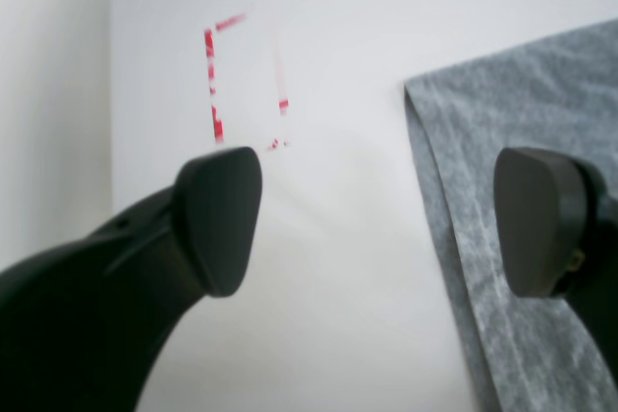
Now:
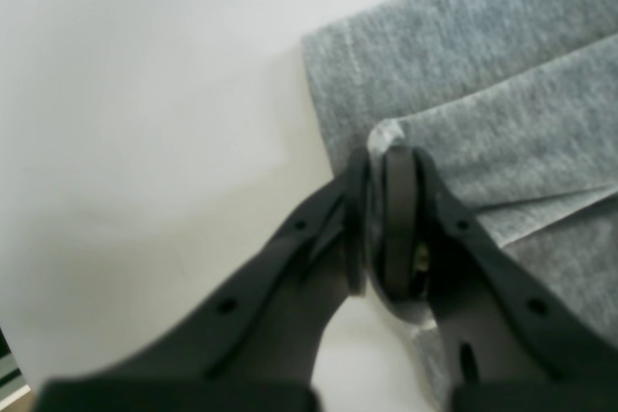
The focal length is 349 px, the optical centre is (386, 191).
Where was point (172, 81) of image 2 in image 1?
[318, 323]
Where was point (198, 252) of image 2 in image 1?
out of view
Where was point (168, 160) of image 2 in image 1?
[304, 378]
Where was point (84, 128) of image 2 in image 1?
[246, 342]
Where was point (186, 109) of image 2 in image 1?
[325, 344]
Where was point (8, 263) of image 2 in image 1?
out of view
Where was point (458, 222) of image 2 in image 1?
on the gripper
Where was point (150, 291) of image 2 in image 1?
out of view
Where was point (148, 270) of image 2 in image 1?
out of view
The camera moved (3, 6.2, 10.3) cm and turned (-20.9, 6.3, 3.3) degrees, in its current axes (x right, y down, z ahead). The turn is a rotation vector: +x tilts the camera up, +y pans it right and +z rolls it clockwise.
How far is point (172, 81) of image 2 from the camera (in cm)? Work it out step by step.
In image 1: (318, 323)
Lens distortion: small
Without the rotation = (318, 323) rotated by (20.9, -6.3, -3.3) degrees = (287, 196)
Parallax in x = 287 - 172 = 115 px
Pixels from centre = 287 - 386 = -99 px
Depth = (focal length × move right - pixels from centre × move ahead) / parallax = (349 × 3 - (-99) × 10.3) / 115 = (1047 - (-1019.7)) / 115 = 2066.7 / 115 = 18.0 cm
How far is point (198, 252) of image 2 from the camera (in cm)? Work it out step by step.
In image 1: out of view, so can't triangulate
Depth by eye ≈ 19.9 cm
